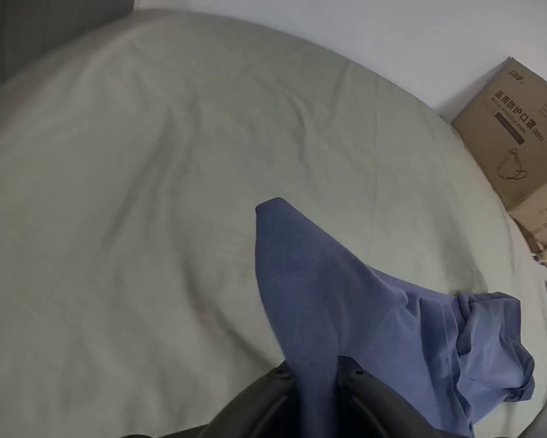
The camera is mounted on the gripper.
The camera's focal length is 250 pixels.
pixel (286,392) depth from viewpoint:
0.070 m
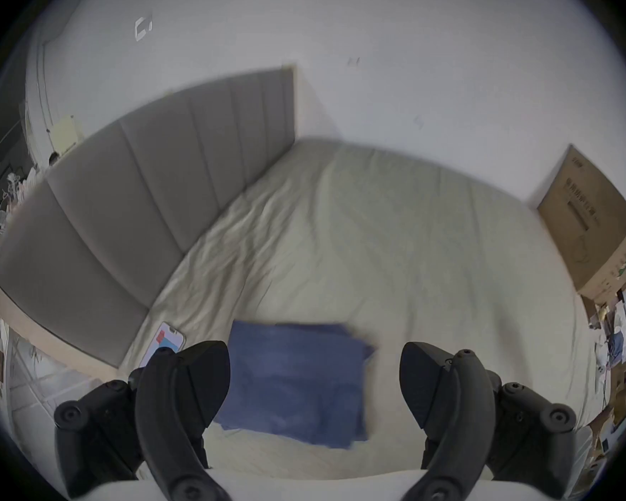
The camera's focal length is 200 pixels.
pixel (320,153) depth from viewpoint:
0.797 m
